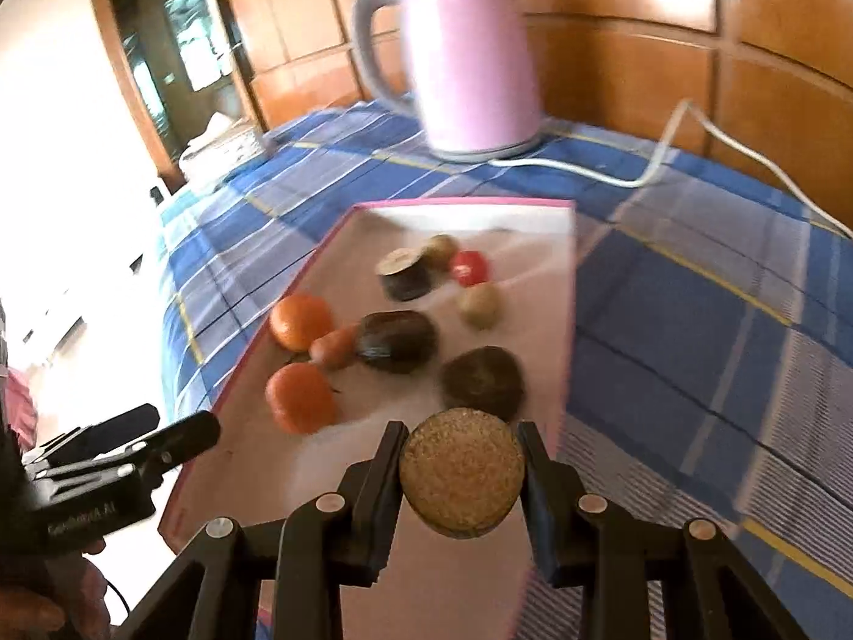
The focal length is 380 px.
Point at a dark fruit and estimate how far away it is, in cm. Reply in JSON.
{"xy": [483, 383], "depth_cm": 17.0}
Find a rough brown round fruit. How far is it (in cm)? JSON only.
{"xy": [460, 472], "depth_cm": 8.7}
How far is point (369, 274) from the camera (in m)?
0.276
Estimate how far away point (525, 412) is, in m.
0.182
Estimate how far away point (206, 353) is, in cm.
25.7
